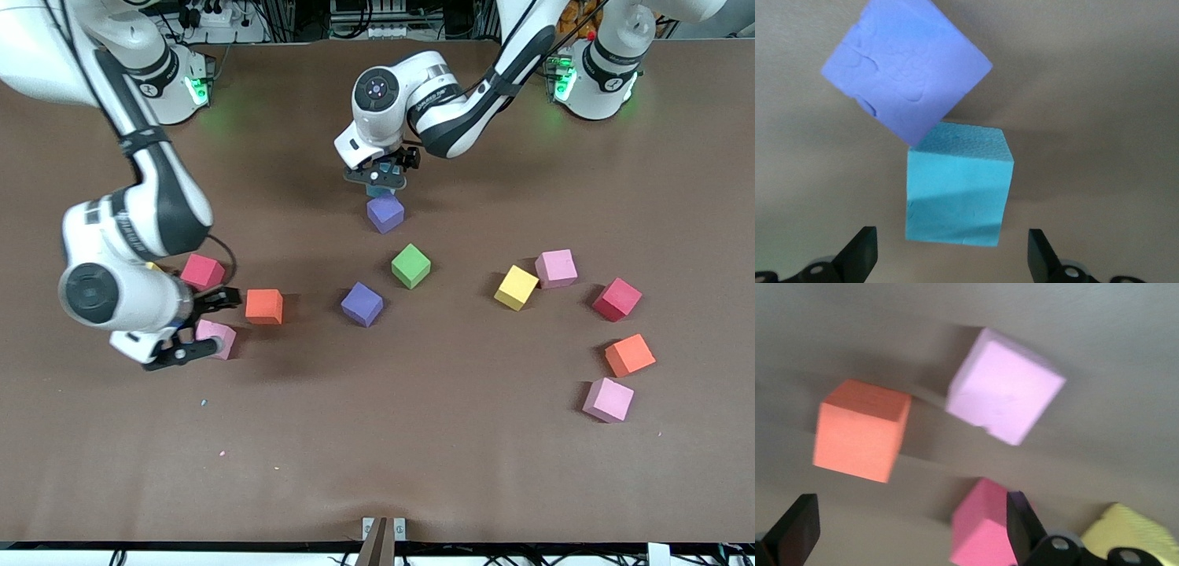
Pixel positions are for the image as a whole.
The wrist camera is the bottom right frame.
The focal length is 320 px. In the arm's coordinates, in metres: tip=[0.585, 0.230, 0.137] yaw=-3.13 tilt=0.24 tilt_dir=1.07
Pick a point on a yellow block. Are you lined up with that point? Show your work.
Yellow block: at (1138, 534)
Going straight down, the gripper lands at: (939, 396)
Gap right in the picture ≈ 0.183 m
Gap up in the picture ≈ -0.115 m
Picture right, in the arm's axes = (cos(yaw), sin(yaw)) = (cos(-3.13), sin(-3.13)) = (-1.000, -0.012)
Picture up, in the arm's axes = (-sin(yaw), cos(yaw)) = (0.012, -1.000)
Move = gap right × picture right + gap up × picture up = 0.183 × (-1.000, -0.012) + (-0.115) × (0.012, -1.000) = (-0.184, 0.113) m
New position = tip + move = (0.585, 0.230) + (-0.184, 0.113) = (0.401, 0.343) m
Length of the move = √((-0.184)² + 0.113²) = 0.216 m
Lined up (within 0.02 m)? 0.216 ≥ 0.02, so no
